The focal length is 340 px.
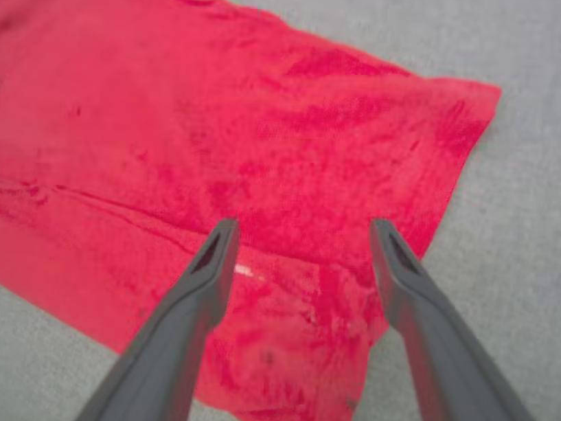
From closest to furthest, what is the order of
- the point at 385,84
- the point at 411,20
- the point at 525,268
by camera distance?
the point at 525,268
the point at 385,84
the point at 411,20

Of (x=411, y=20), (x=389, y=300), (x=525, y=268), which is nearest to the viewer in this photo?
(x=389, y=300)

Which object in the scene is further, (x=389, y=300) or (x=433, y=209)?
(x=433, y=209)

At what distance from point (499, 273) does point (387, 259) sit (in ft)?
0.393

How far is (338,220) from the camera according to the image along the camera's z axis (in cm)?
18.3

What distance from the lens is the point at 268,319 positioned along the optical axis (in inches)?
6.53

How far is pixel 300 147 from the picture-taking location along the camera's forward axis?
199 mm

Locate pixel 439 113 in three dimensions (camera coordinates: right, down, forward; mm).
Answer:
(92, -56, 188)

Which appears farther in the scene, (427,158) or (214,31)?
(214,31)

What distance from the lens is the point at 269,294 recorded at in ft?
0.552

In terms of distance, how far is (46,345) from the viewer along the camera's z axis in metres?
0.199

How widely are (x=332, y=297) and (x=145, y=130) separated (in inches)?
6.16

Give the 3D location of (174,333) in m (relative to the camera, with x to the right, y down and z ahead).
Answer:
(-0.022, 0.025, 0.070)

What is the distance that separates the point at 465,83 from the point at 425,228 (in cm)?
9.4

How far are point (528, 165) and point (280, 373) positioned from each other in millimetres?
177

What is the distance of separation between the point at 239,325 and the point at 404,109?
0.152 m

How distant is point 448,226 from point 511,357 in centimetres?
7.1

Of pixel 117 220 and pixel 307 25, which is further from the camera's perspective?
pixel 307 25

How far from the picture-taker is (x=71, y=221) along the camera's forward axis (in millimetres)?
205

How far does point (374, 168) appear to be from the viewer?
0.620 ft

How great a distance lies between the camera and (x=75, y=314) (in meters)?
0.197

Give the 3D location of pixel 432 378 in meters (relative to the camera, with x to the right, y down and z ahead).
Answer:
(0.029, 0.032, 0.062)

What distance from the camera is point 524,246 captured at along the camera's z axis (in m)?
0.169
